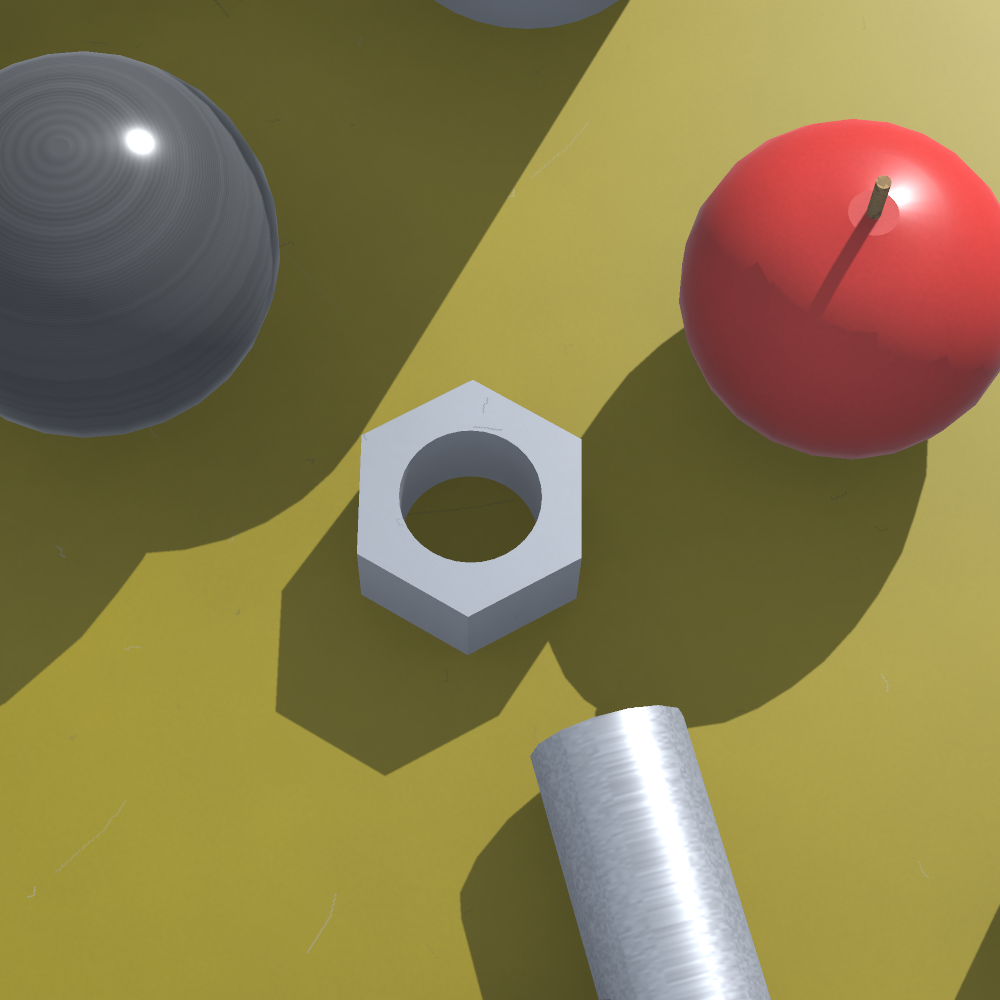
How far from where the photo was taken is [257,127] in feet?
1.54

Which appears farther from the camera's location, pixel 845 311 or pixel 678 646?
pixel 678 646

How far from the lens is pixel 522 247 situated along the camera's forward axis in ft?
1.51

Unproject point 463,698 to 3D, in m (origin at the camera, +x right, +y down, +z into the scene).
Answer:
(-0.006, 0.035, 0.425)

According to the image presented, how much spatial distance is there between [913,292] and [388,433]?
94 mm

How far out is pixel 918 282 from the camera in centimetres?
39.9

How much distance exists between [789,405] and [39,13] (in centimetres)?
17.5

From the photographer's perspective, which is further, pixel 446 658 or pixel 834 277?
pixel 446 658

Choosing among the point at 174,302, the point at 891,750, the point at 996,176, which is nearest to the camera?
the point at 174,302

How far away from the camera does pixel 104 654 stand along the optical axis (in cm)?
42.7

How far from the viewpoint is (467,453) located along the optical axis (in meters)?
0.43

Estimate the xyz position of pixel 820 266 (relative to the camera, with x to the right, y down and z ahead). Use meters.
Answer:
(0.053, -0.039, 0.399)

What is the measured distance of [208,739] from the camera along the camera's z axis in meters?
0.42

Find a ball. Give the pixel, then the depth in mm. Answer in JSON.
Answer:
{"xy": [123, 245], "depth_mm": 389}

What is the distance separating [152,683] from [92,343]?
0.07m

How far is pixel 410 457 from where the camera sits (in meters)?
0.42

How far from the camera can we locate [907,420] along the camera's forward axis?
410 millimetres

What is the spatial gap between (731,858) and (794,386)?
0.08 meters
